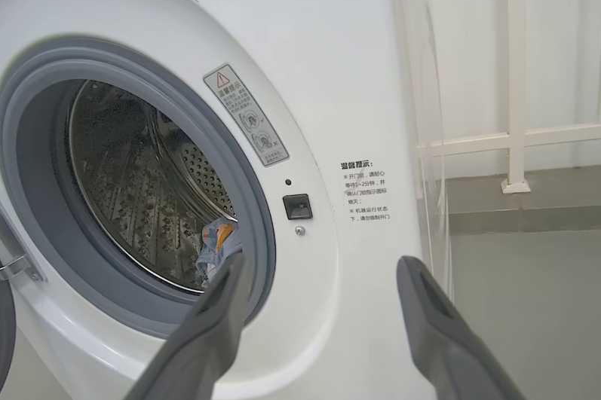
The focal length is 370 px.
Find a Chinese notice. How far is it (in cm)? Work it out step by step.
Position in the image: (364, 178)
Endpoints: (344, 193), (387, 188)
Apparent span = sqrt((387 - 344)^2 + (193 - 188)^2) = 43 px
Physical span: about 3.0 cm
Distance = focal length * physical span / apparent span = 370 * 3.0 / 43 = 25.8 cm
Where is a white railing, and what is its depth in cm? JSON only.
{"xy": [522, 136], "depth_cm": 89.1}
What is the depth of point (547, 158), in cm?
95.4
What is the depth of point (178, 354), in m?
0.070
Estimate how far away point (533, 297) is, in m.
0.739
